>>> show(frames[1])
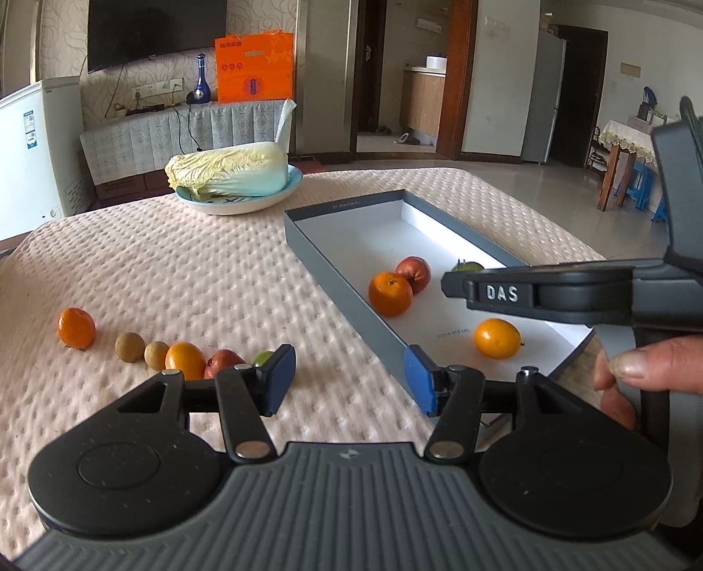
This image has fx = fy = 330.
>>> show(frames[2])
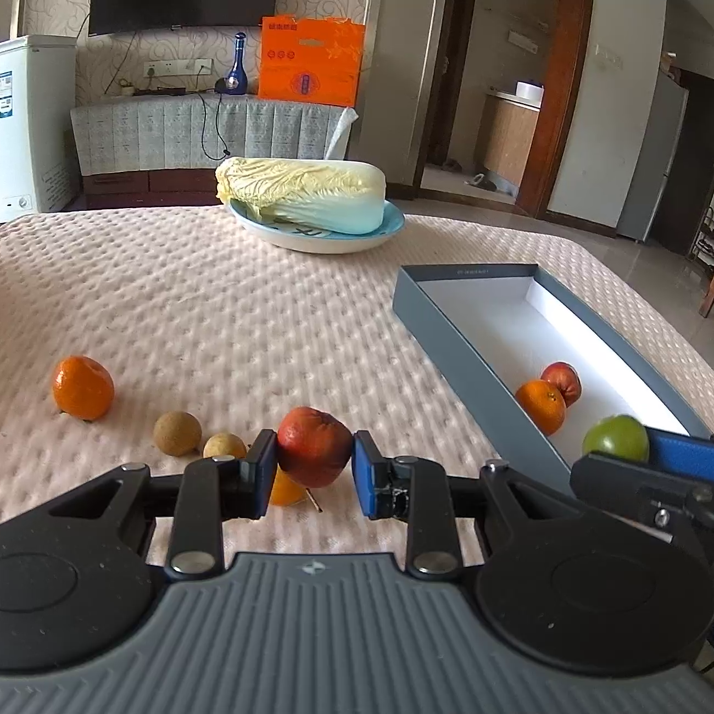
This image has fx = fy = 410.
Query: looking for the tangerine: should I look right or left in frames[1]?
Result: Right
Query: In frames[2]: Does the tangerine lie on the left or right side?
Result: Left
